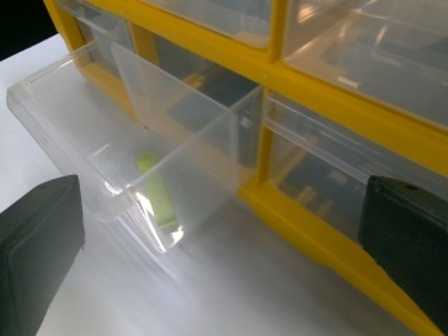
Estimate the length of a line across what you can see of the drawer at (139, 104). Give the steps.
Actual size ≈ 13.7 cm
Edges: (92, 43), (217, 206)
Size in pixels = sqrt((217 - 92)^2 + (206 - 43)^2) = 205 px
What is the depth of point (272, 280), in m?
0.19
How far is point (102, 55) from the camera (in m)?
0.21
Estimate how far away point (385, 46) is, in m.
0.10
